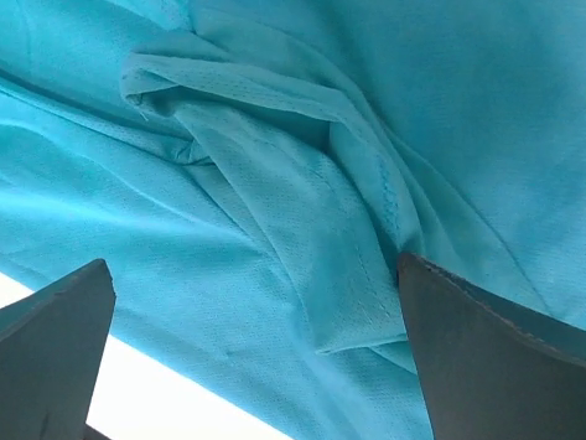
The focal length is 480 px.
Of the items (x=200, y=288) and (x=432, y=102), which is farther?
(x=200, y=288)

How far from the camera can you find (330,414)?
22.1cm

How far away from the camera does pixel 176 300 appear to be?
220mm

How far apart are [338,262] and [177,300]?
0.297 feet

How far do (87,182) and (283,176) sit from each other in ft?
0.30

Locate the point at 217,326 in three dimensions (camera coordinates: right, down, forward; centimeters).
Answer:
(-3.5, 4.9, 22.3)

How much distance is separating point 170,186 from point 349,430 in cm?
13.2

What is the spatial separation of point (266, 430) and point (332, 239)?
12.9cm

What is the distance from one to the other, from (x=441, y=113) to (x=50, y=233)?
7.02 inches

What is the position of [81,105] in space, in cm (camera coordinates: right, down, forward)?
(-8.5, -4.6, 18.6)

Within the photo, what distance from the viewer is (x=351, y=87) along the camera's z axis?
0.535 ft

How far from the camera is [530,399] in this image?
8.1 cm

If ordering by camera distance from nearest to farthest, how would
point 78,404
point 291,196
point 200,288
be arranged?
point 78,404 → point 291,196 → point 200,288

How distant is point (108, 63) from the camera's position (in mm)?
180

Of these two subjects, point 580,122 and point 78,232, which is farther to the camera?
point 78,232

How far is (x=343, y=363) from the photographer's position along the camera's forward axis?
0.649 feet

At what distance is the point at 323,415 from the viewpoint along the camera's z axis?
22.3 centimetres

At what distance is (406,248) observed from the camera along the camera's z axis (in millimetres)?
160

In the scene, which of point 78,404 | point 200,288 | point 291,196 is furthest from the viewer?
point 200,288

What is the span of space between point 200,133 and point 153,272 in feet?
0.27

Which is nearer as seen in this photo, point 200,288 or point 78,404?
point 78,404

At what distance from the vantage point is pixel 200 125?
6.40 inches

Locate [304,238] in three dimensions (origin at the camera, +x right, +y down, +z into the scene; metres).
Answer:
(0.004, 0.006, 0.165)
